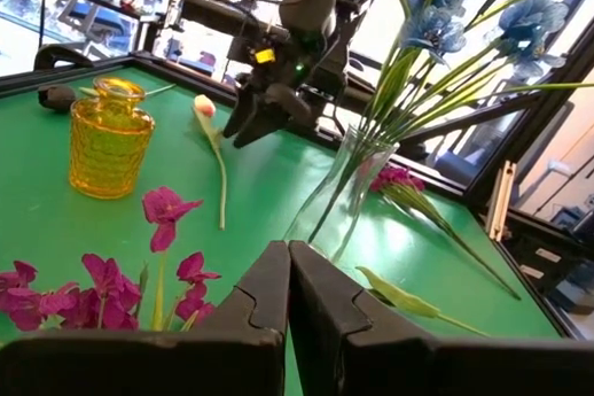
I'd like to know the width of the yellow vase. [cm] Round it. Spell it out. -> seven centimetres
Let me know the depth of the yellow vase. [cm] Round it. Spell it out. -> thirty-two centimetres
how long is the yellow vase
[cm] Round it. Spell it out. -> eleven centimetres
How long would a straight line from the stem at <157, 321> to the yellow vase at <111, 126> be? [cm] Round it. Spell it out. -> seventeen centimetres
